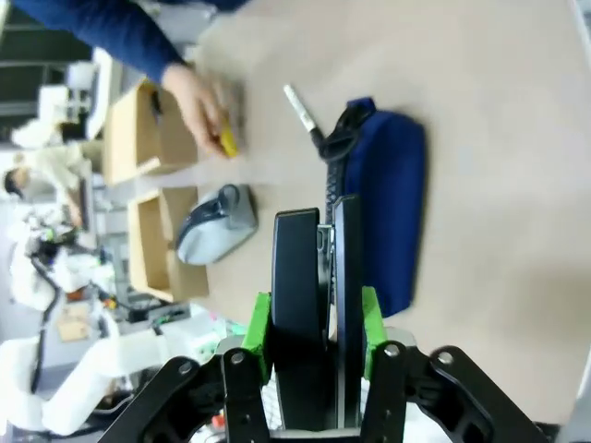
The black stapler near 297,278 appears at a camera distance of 13.1 centimetres.
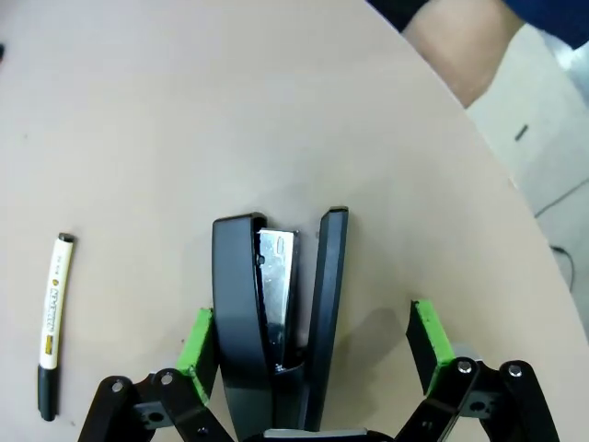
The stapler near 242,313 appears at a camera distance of 13.0 centimetres.
